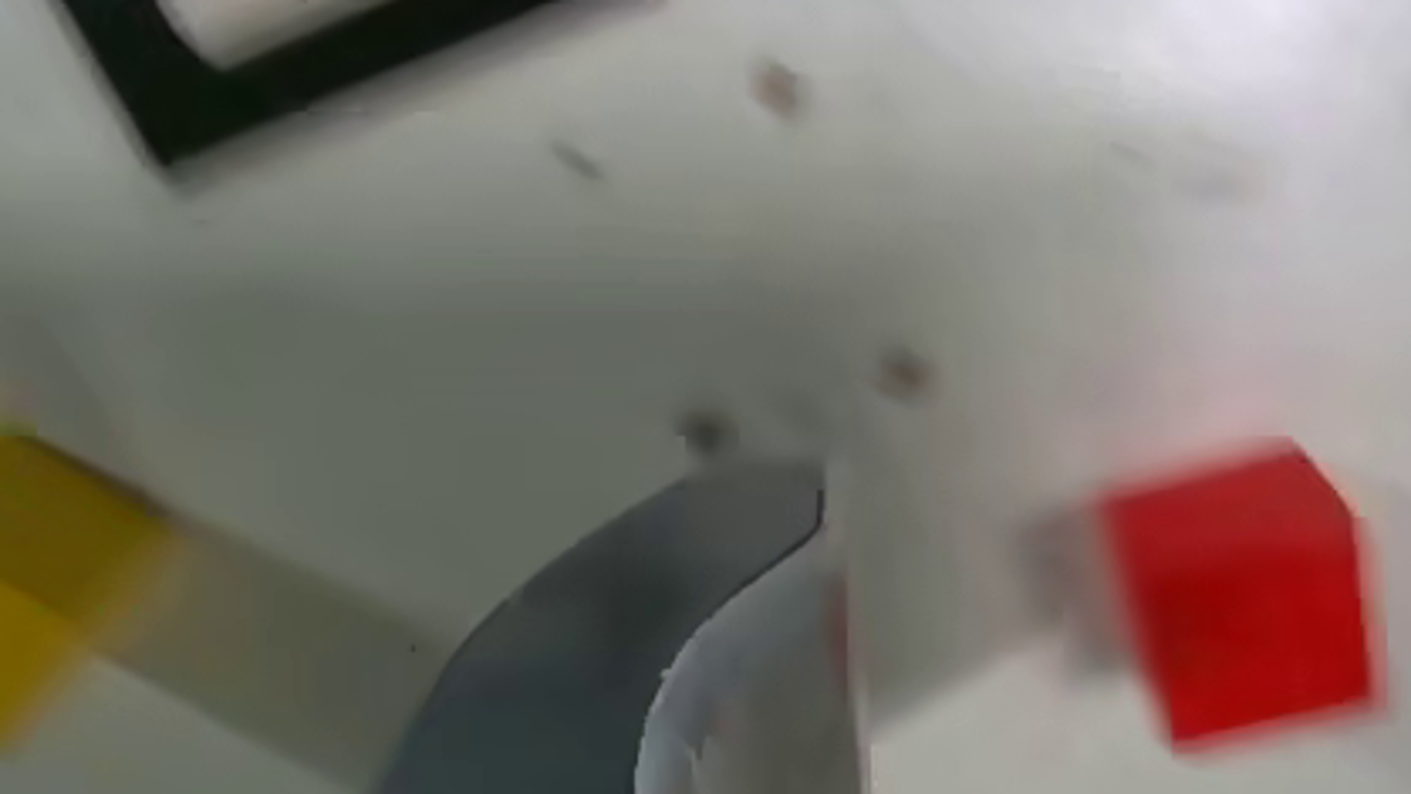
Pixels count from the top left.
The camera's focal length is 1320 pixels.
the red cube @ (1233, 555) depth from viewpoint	9.3 inches
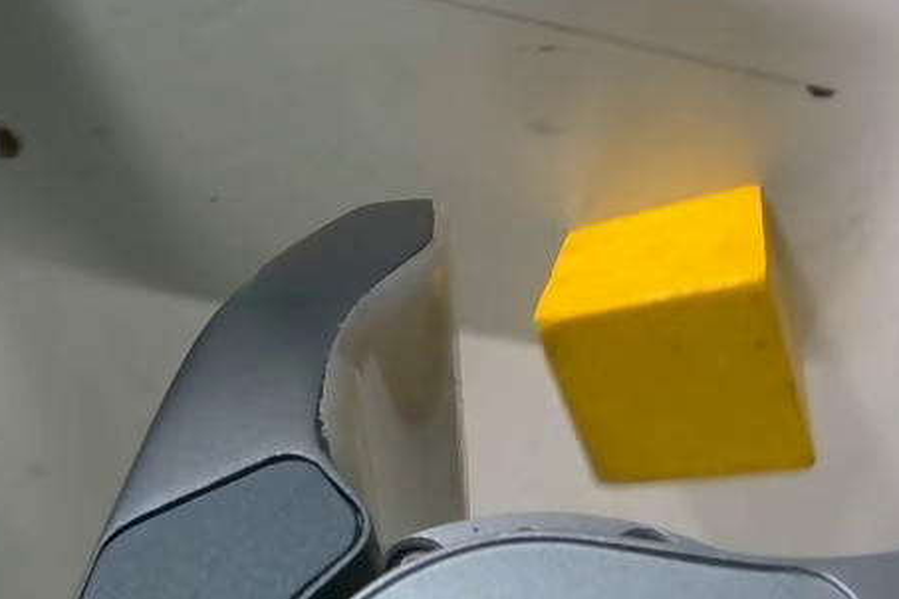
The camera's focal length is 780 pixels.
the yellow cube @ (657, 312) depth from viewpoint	5.2 inches
